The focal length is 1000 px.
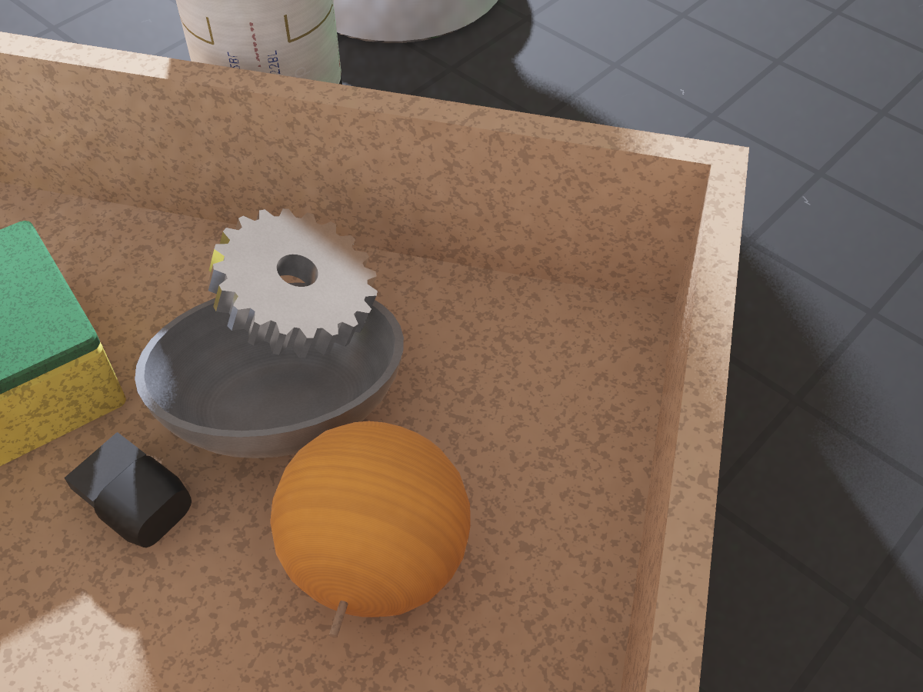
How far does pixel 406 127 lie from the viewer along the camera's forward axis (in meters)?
0.358

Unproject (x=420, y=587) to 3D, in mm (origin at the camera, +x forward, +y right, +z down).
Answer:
(285, -12, 69)

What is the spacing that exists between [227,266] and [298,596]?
0.366ft

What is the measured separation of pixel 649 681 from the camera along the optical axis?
0.231 meters

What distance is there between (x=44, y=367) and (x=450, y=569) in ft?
0.492

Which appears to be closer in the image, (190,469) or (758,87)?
(190,469)

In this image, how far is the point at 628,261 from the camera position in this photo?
1.260 ft

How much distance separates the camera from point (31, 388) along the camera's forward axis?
331 mm

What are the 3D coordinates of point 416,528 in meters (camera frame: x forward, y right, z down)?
(0.278, -0.012, 0.051)

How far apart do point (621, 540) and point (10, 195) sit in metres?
0.296

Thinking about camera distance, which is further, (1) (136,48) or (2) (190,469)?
(1) (136,48)

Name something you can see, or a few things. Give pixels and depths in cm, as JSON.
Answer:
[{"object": "plug", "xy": [131, 491], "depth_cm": 32.4}]

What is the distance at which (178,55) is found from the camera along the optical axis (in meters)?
0.497

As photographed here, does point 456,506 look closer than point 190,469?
Yes

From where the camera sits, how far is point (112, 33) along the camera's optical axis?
1.669ft

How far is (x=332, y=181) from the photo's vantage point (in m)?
0.388

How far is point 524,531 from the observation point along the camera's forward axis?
335 mm

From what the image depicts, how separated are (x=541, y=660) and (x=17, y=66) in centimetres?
28.9
